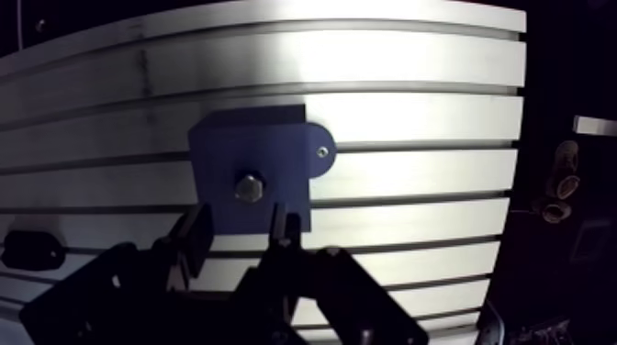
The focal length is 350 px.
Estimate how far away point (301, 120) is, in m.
0.217
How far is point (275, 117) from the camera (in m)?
0.229
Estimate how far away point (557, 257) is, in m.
1.504
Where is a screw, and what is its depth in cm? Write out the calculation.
Pixel: (249, 187)
Endpoints: (249, 174), (249, 202)
Size in pixels = 202 - 174 = 28 px
True size ≈ 1.7 cm
Distance from the camera = focal length · true size / size in pixels = 350 · 1.7 / 28 = 21.2 cm
